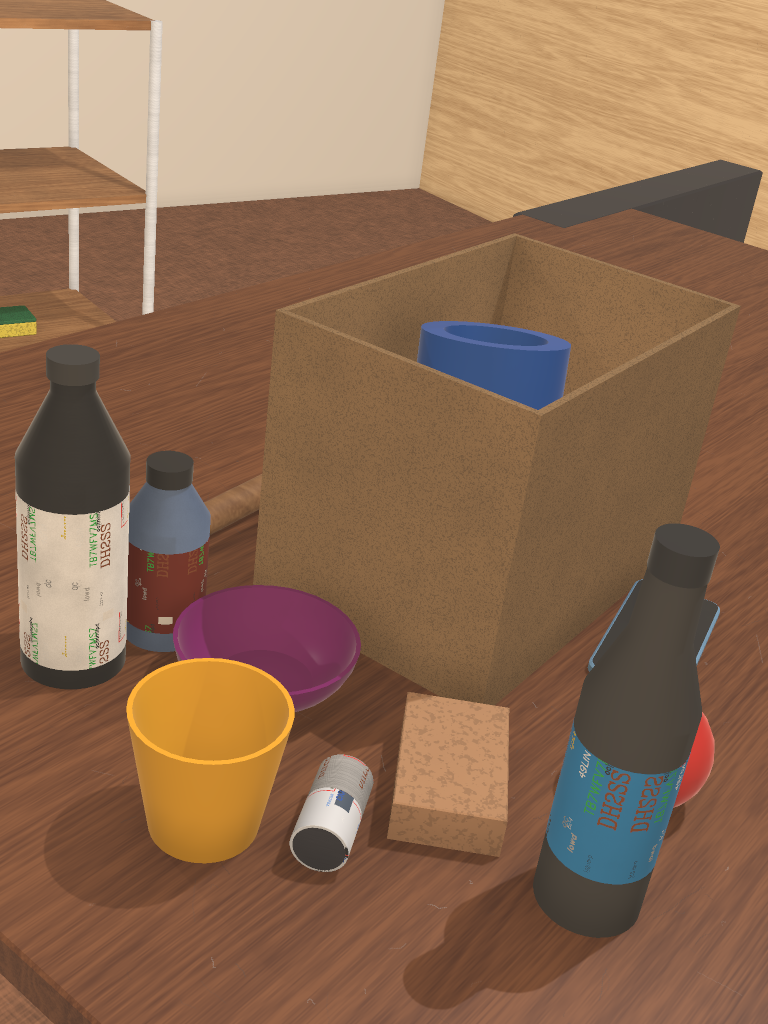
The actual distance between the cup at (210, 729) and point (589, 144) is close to 4.10m.
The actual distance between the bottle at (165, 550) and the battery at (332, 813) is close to 0.22m.
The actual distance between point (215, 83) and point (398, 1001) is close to 4.30m.
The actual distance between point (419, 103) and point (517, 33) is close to 0.58m.
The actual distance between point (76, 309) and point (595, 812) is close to 1.76m.
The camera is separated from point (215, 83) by 4.46m.
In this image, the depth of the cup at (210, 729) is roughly 0.70m.
